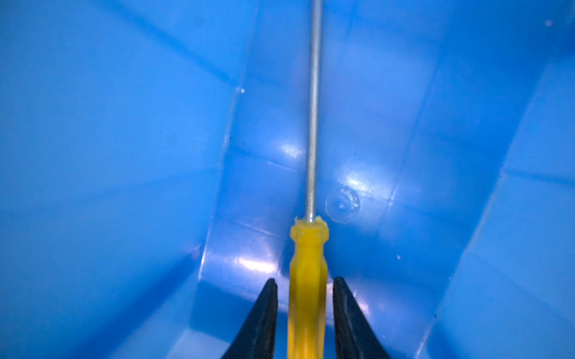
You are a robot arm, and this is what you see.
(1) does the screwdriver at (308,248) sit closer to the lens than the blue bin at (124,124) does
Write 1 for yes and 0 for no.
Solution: 0
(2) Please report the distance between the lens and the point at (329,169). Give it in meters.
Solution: 0.096 m
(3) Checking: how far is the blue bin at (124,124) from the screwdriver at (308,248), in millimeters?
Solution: 70 mm
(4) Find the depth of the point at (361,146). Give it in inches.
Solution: 3.7 in
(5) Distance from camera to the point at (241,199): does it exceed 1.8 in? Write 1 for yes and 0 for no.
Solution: 1
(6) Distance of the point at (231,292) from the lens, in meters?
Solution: 0.113 m
